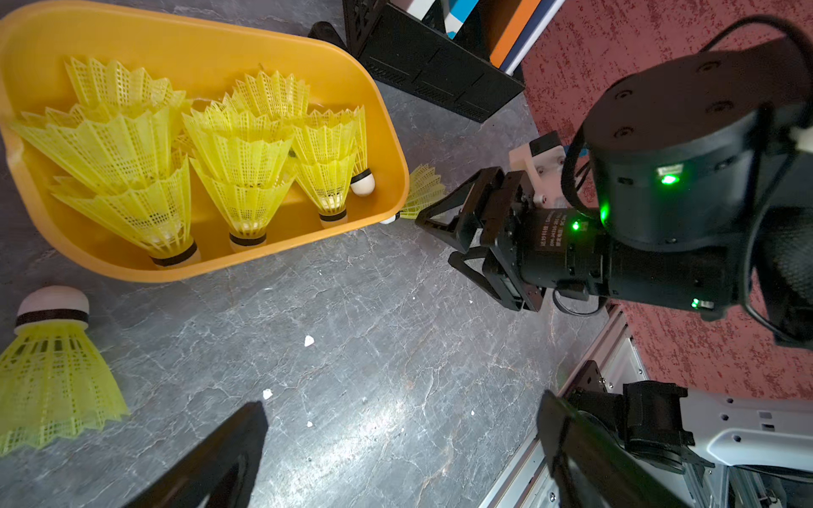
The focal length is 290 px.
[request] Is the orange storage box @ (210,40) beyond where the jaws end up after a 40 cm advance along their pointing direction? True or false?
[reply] false
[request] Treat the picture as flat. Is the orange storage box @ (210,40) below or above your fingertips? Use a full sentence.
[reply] The orange storage box @ (210,40) appears above the fingertips in the picture.
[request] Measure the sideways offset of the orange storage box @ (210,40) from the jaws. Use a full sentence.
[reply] Lining my fingers up with the orange storage box @ (210,40) takes a sideways move of 14.2 cm left.
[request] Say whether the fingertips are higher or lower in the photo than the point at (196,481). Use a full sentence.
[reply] The fingertips are higher in the photo.
